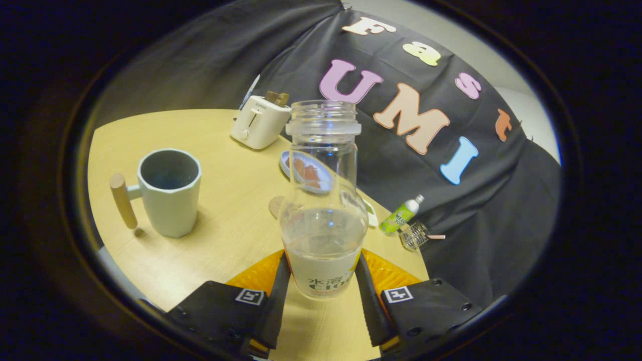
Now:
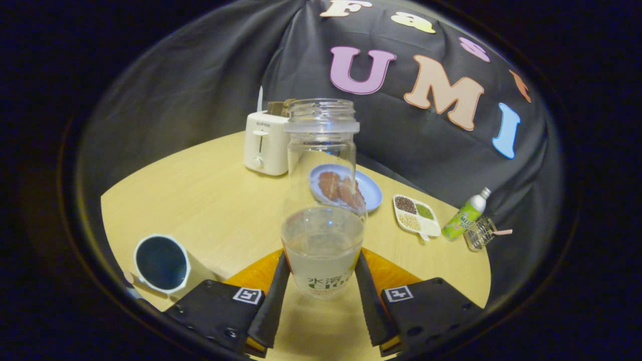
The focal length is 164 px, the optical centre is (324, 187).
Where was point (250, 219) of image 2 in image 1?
[228, 174]
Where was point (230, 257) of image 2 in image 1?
[207, 196]
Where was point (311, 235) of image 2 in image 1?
moved
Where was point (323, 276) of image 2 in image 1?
moved
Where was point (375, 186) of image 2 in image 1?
[328, 177]
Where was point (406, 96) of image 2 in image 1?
[376, 115]
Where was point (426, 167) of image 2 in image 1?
[374, 176]
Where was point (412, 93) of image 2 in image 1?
[382, 114]
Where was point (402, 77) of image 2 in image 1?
[379, 99]
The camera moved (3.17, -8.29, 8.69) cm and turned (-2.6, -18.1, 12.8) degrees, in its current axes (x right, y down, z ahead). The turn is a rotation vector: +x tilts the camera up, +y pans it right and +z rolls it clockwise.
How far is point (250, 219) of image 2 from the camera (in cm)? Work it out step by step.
Same point in image 1: (228, 174)
Lens distortion: too large to triangulate
Depth ≈ 28.3 cm
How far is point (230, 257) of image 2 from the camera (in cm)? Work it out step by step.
Same point in image 1: (207, 196)
Lens distortion: too large to triangulate
Depth ≈ 20.4 cm
